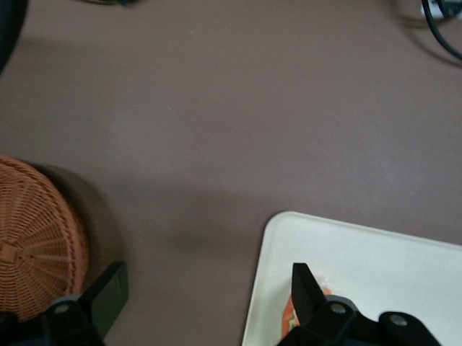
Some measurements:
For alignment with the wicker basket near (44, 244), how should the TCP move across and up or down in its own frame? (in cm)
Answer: Left: 26.4 centimetres, down: 8.8 centimetres.
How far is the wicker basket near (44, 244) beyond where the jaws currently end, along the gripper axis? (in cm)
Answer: About 23.6 centimetres.
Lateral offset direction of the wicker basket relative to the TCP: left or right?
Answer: Left.
